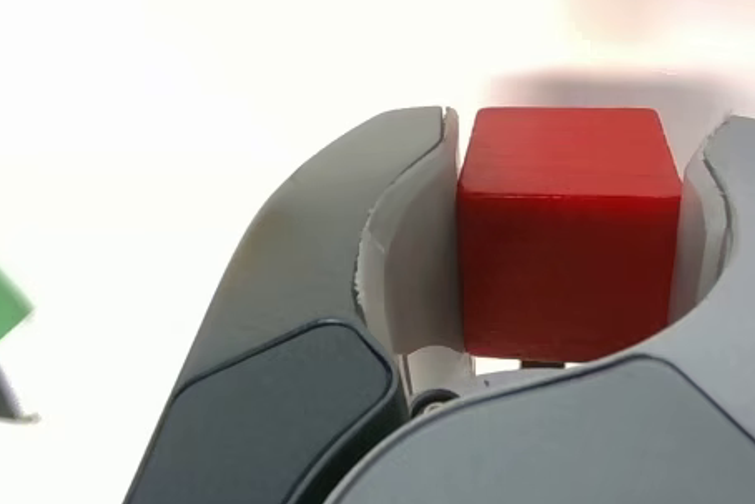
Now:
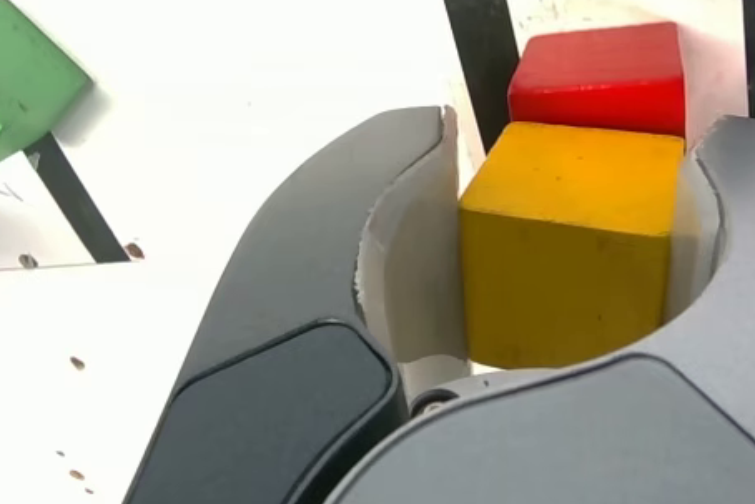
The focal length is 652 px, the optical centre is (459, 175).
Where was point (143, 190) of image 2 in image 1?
[49, 389]
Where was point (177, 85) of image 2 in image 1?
[101, 336]
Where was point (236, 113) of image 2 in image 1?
[146, 364]
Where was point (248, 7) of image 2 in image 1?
[174, 310]
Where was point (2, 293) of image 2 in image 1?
out of view
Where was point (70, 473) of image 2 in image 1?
out of view
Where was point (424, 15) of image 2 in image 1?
hidden
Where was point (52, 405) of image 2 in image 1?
out of view
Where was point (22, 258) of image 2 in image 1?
out of view
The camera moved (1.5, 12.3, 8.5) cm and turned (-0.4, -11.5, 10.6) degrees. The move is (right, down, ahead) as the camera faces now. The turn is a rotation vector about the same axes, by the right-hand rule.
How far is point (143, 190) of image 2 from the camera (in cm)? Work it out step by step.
In image 1: (49, 389)
Lens distortion: small
Corrected for the turn = (49, 389) rotated by (0.4, 11.5, -10.6) degrees = (253, 419)
Shift in y = 419 - 190 = 229 px
Pixels from centre = 419 - 175 = 244 px
Depth = (focal length · move down - pixels from centre · move ahead) / shift = (652 · 12.3 - 244 · 8.5) / 229 = (8019.6 - 2074) / 229 = 5945.6 / 229 = 26.0 cm
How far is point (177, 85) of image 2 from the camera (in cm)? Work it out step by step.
In image 1: (101, 336)
Lens distortion: small
Corrected for the turn = (101, 336) rotated by (0.4, 11.5, -10.6) degrees = (287, 365)
Shift in y = 365 - 85 = 280 px
Pixels from centre = 365 - 175 = 190 px
Depth = (focal length · move down - pixels from centre · move ahead) / shift = (652 · 12.3 - 190 · 8.5) / 280 = (8019.6 - 1615) / 280 = 6404.6 / 280 = 22.9 cm
